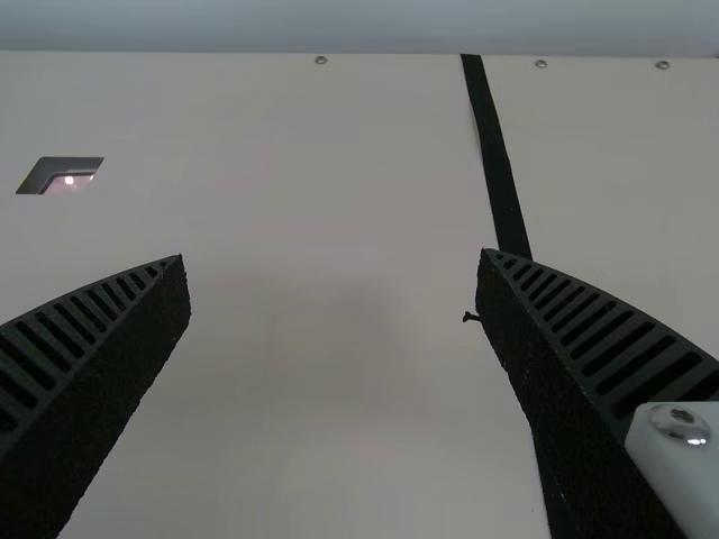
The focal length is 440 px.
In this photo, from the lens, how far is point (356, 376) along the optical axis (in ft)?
0.925

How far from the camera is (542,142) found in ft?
1.388

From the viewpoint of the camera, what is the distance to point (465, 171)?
399mm

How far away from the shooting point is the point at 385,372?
283 millimetres

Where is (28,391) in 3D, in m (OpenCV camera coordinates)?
(-0.054, 0.020, 0.070)

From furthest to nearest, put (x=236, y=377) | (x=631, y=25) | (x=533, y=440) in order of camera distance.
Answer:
(x=631, y=25) → (x=236, y=377) → (x=533, y=440)

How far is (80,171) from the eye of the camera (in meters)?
0.405

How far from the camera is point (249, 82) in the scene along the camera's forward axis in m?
0.492

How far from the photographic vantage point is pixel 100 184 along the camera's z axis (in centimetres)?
39.3

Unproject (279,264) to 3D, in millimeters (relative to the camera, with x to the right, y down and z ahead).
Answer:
(-62, -3, 337)

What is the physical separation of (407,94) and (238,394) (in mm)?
355

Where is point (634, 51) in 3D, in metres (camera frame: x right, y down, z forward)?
(0.342, -0.272, 0.545)

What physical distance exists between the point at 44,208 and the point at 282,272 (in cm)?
22.5

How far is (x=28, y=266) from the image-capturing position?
1.108 ft

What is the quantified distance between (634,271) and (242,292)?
0.293 meters

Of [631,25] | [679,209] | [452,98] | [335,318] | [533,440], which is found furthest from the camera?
[631,25]

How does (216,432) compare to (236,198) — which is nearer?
(216,432)

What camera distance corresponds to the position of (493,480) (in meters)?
0.245

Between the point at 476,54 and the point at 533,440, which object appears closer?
the point at 533,440

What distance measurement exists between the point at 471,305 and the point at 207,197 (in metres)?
0.239

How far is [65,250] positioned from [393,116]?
320 mm

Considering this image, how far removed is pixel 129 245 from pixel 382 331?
21.4cm

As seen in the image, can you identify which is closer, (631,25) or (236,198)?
(236,198)
